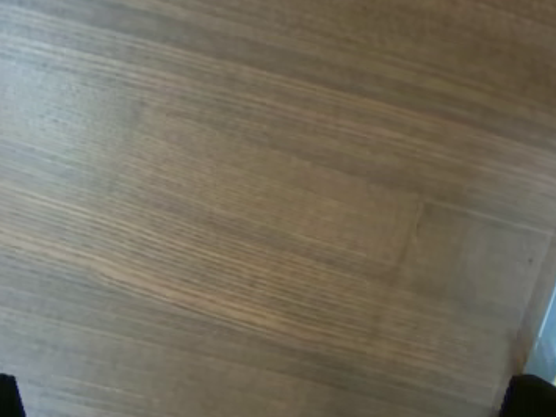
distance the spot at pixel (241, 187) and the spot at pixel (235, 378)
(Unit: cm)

10.8 cm

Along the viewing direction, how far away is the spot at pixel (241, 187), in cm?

27.9 cm

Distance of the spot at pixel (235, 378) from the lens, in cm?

28.7 cm

